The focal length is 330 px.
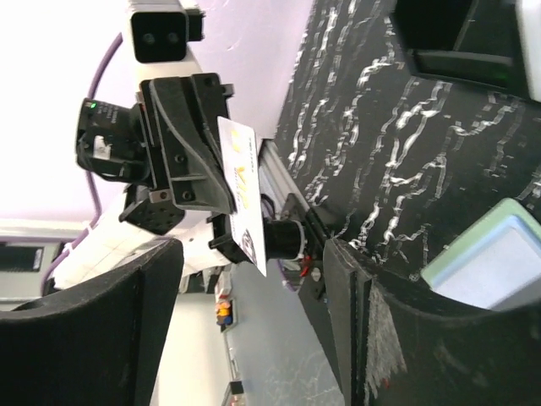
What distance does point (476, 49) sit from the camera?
27.7cm

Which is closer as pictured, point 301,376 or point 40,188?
point 301,376

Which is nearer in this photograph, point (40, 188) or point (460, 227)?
point (460, 227)

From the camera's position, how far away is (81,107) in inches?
11.62

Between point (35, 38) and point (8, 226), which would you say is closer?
point (35, 38)

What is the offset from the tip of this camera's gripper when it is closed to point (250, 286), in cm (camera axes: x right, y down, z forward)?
(-4.0, 17.2, 63.5)

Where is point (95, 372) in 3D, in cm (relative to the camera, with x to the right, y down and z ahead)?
(-3.8, 3.6, 7.1)

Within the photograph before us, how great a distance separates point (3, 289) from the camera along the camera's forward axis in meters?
2.525

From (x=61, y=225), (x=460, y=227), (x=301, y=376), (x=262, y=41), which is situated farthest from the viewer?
(x=61, y=225)

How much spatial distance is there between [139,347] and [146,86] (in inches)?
8.21

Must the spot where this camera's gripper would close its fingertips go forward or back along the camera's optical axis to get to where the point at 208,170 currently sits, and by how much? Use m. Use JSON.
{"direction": "forward", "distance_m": 0.071}

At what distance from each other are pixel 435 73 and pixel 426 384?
287mm

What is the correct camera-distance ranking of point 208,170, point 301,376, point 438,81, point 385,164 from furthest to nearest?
point 301,376 > point 385,164 > point 438,81 > point 208,170

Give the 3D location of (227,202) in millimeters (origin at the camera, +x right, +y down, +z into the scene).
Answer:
(-27, -2, 209)

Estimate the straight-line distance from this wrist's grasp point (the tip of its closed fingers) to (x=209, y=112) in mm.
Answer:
138

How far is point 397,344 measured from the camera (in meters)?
0.066

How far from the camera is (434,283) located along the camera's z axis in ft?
0.946

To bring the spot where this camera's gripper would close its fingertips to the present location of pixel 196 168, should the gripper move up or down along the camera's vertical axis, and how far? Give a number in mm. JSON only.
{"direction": "up", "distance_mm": 44}

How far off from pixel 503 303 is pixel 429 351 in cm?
22.6

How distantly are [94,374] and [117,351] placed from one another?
0.011 meters

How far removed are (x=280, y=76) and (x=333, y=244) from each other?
2.029 feet

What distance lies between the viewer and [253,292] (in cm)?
76.8

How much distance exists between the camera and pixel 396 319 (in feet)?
0.219

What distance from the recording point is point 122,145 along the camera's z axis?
1.021ft

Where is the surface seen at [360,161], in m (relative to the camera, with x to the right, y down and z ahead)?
(0.113, -0.057, 0.422)

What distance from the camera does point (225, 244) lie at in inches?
17.91

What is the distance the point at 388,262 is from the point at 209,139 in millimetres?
236
